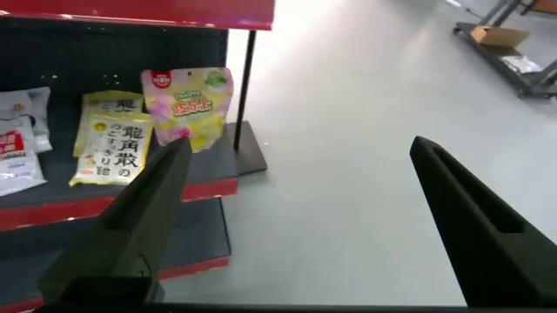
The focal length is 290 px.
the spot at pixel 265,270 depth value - 3.5 ft
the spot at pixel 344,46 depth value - 6.9 ft
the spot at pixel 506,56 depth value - 8.1 ft
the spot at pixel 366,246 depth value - 4.1 ft
